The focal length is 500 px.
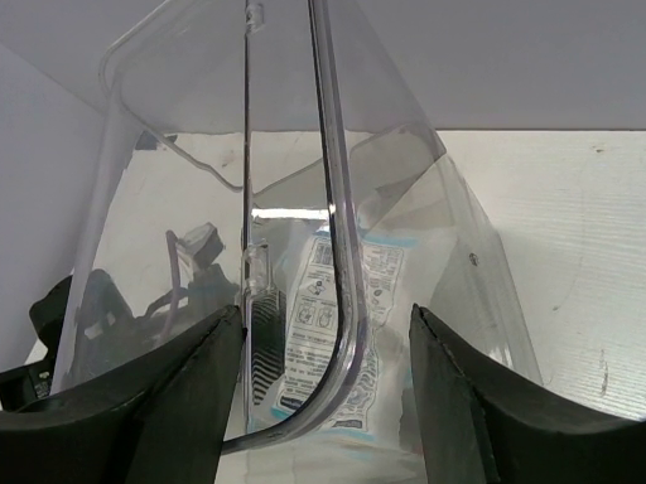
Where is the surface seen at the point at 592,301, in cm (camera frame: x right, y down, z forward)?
(22.3, 5.0, 39.5)

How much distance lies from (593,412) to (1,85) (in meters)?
0.946

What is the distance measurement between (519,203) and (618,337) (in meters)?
0.153

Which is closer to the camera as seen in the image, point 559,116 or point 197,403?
point 197,403

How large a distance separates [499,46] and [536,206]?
0.148 meters

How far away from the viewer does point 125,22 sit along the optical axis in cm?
61.2

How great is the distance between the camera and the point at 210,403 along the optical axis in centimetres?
11.4

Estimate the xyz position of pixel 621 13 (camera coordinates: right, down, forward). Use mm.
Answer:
(211, -162, 342)

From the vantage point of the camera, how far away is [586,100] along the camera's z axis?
1.403 feet

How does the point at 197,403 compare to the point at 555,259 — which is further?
the point at 555,259

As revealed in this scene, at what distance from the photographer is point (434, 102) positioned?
20.28 inches

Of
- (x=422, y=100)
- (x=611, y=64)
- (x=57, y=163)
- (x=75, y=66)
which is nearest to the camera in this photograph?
(x=611, y=64)

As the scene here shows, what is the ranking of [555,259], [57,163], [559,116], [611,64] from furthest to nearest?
1. [57,163]
2. [559,116]
3. [555,259]
4. [611,64]

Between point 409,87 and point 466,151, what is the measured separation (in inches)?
3.60

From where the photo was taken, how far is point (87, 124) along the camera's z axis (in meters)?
0.903

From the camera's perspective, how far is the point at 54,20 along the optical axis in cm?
67.5

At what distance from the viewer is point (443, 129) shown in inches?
21.67

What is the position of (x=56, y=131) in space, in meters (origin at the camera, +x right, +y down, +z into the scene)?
(-0.453, -0.187, 0.865)

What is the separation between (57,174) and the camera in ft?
2.866

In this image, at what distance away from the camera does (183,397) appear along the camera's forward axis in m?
0.096

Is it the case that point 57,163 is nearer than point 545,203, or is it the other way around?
point 545,203

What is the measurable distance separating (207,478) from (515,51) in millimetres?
412

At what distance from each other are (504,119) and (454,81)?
0.221ft
